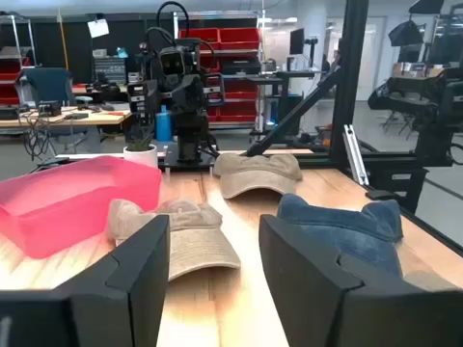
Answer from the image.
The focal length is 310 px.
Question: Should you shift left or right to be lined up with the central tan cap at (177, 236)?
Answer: Left.

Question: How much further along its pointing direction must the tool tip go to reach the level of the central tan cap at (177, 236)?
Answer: 9.7 inches.

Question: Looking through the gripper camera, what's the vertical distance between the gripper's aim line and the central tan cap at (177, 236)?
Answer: Down by 5.8 inches.

